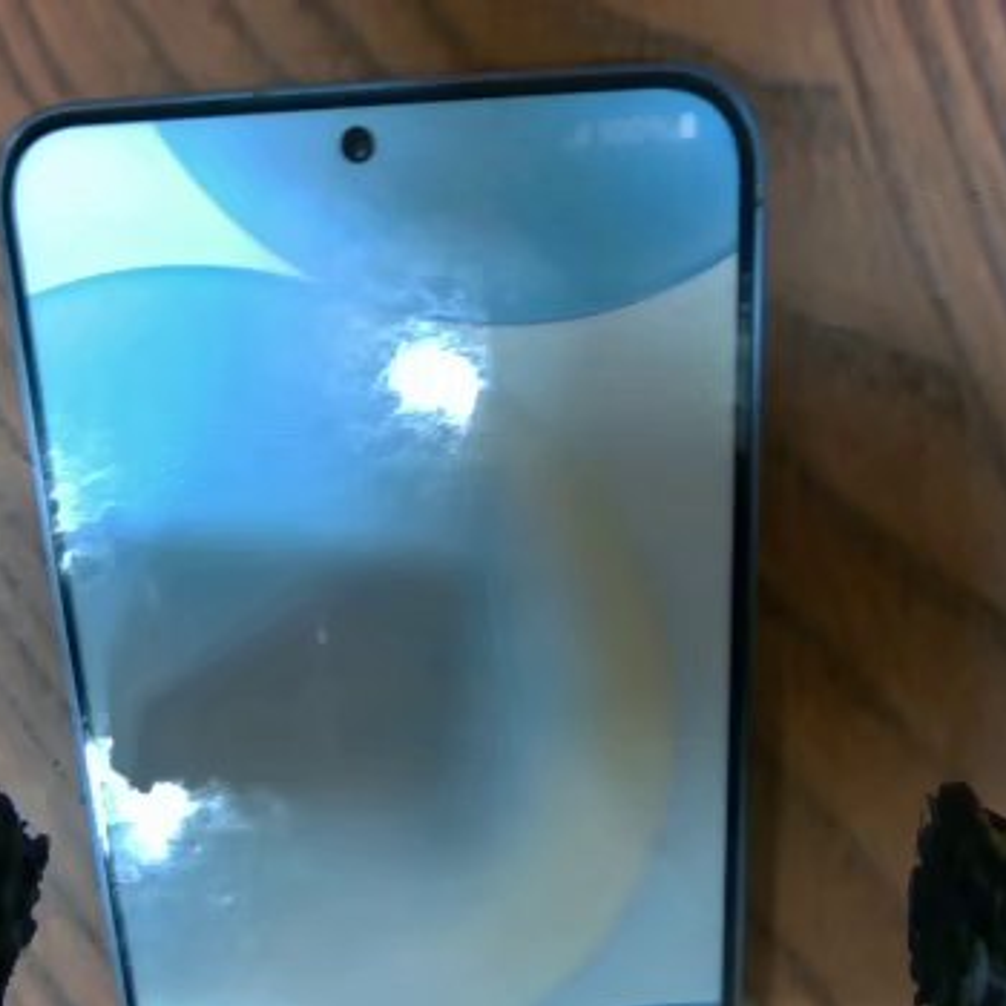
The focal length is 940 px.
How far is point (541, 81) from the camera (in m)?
0.088
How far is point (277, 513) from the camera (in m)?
0.098
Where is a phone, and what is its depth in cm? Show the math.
Position in the image: (383, 297)
Edge pixels: (50, 551), (751, 551)
Apparent span = 751 - 50 = 701 px
Physical span ≈ 7.5 cm
Distance = focal length · physical span / apparent span = 940 · 7.5 / 701 = 10.1 cm
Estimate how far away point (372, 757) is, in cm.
10.4
